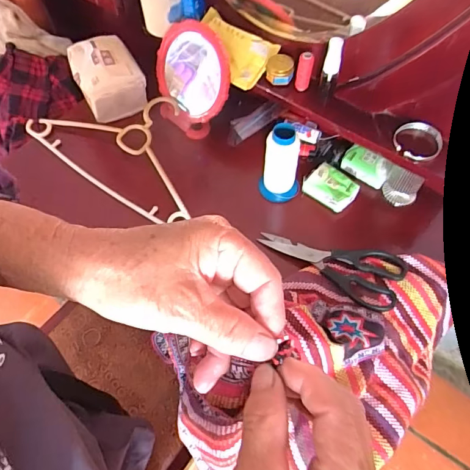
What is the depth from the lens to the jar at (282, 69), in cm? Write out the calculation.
Edge pixels: (280, 53), (280, 86)
Actual size parallel to the image plane ≈ 4.9 cm
Size in the image = 86 − 53 = 33 px
Focal length ≈ 410 px
Distance = focal length × actual size / size in the image = 410 × 4.9 / 33 = 60.9 cm
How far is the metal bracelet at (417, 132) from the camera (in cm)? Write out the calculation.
Edge pixels: (392, 141), (443, 141)
Actual size parallel to the image plane ≈ 6.8 cm
Size in the image = 443 − 392 = 51 px
Distance = focal length × actual size / size in the image = 410 × 6.8 / 51 = 54.7 cm
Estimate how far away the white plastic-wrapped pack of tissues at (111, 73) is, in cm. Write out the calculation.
Edge pixels: (88, 39), (130, 116)
Actual size parallel to the image plane ≈ 15.4 cm
Size in the image = √((130 − 88)² + (116 − 39)²) = 88 px
Distance = focal length × actual size / size in the image = 410 × 15.4 / 88 = 71.8 cm
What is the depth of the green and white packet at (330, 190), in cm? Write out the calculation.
Edge pixels: (308, 174), (352, 202)
Actual size parallel to the image plane ≈ 7.9 cm
Size in the image = √((352 − 308)² + (202 − 174)²) = 52 px
Distance = focal length × actual size / size in the image = 410 × 7.9 / 52 = 62.3 cm
